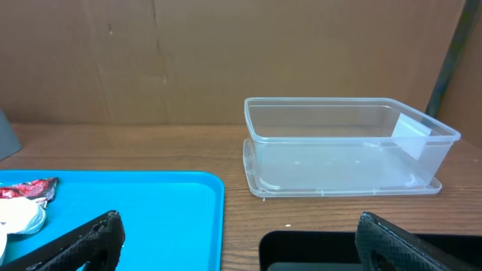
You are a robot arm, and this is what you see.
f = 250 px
1. lateral delta fingertips to the red wrapper at pixel (38, 190)
It comes to 299 mm to the left.
2. Along the gripper's pointing direction, how far is the fingertip plane from the red wrapper at pixel (38, 190)?
Looks like 217 mm.
